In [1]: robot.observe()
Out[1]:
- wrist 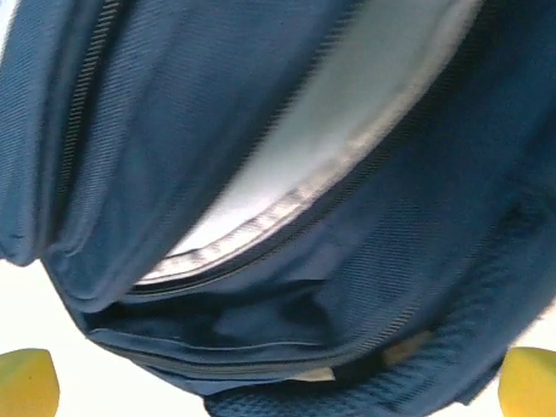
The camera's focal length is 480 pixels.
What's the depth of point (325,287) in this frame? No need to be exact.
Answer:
About 170 millimetres
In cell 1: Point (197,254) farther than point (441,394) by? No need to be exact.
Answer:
About 36 millimetres
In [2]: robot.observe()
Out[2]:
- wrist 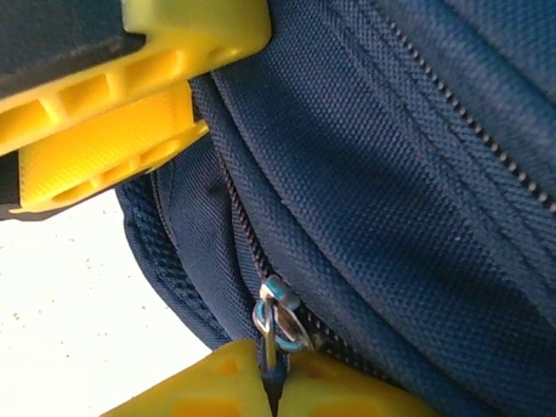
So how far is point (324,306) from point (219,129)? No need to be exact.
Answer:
About 41 millimetres
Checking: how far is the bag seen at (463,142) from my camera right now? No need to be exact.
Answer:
About 66 millimetres
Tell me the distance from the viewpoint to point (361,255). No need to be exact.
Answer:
About 75 millimetres
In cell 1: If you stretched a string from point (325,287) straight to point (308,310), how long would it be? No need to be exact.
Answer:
About 10 millimetres
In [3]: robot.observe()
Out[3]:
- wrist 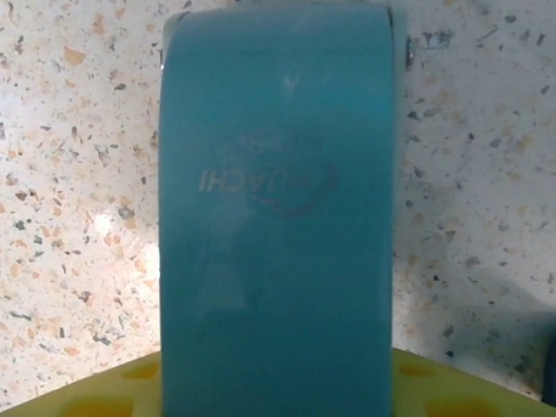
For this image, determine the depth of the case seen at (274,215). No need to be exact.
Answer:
About 69 millimetres
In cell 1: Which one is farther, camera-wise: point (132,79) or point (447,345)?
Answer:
Point (447,345)
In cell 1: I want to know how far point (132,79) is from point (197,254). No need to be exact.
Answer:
About 93 millimetres
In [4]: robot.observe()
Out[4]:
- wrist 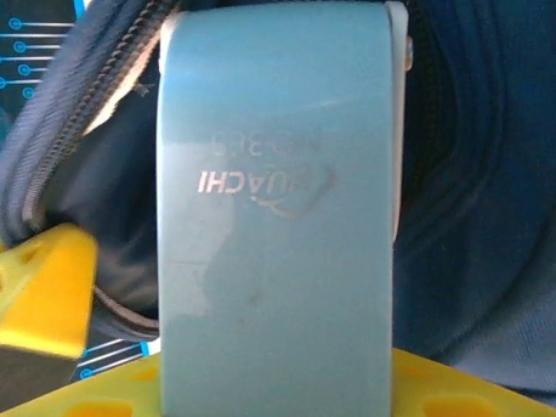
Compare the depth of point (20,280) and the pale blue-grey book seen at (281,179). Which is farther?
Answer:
Point (20,280)
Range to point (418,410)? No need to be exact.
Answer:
About 67 millimetres
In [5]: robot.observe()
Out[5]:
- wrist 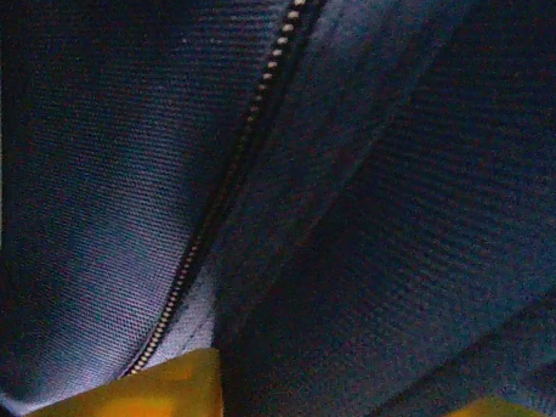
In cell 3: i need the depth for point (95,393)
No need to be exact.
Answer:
About 73 millimetres
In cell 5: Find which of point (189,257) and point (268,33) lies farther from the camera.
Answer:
Point (189,257)
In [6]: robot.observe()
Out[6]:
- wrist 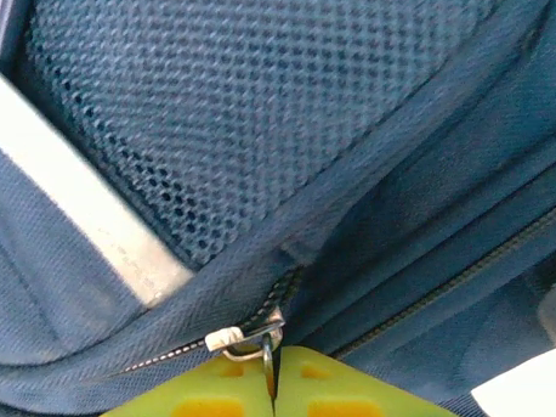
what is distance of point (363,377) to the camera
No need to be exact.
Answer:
About 77 millimetres
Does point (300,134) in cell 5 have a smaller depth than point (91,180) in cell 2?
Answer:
Yes
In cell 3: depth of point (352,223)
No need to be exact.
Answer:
About 68 millimetres
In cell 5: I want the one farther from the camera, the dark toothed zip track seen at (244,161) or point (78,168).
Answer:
Point (78,168)
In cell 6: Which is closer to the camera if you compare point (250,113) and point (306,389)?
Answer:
Point (306,389)
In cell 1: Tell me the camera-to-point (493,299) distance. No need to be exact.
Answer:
About 147 millimetres
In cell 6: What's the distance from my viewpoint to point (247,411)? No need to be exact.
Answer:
About 68 millimetres
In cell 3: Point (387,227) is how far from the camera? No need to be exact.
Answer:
About 68 millimetres
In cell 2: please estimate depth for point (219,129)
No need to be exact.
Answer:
About 95 millimetres
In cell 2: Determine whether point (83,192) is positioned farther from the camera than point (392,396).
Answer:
Yes
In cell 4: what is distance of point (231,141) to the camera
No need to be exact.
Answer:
About 67 millimetres
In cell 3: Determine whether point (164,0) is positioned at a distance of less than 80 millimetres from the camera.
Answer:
No
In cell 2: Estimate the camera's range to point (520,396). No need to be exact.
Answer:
About 68 millimetres
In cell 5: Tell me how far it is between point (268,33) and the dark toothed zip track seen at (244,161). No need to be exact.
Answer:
About 21 millimetres
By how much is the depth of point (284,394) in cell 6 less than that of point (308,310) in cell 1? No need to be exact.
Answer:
98 millimetres
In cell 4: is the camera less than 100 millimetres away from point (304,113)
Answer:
Yes
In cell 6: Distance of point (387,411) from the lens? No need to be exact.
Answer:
About 68 millimetres
